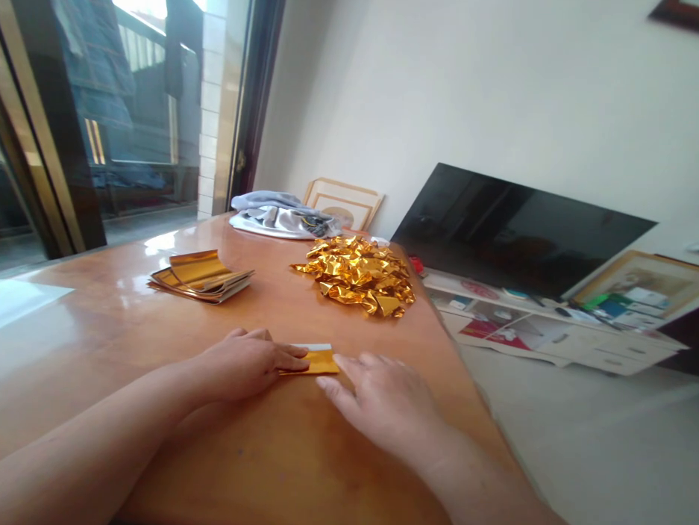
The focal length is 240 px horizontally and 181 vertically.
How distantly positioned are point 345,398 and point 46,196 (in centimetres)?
91.7

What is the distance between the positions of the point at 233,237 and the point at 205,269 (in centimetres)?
114.6

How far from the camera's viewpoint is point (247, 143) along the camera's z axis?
1.20 metres

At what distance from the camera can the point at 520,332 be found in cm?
187.6

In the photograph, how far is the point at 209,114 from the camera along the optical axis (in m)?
1.17

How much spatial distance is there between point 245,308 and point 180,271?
162 millimetres

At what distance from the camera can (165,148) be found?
3.11m

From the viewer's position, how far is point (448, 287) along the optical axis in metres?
1.52

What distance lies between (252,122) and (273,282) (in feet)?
3.83

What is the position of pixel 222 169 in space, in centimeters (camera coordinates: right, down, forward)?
(-80.8, -77.4, 146.6)

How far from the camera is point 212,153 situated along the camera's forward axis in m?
1.26

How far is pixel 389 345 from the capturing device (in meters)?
0.44

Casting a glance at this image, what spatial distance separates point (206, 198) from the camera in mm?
1390

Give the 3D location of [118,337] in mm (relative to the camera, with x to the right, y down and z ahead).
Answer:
(-323, 139, 296)

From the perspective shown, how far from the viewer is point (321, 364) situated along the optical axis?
35.0 cm

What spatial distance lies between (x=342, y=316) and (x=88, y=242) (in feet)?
2.50

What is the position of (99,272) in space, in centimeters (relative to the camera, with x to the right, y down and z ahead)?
(-48.2, 2.5, 41.3)

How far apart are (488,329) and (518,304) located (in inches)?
15.26
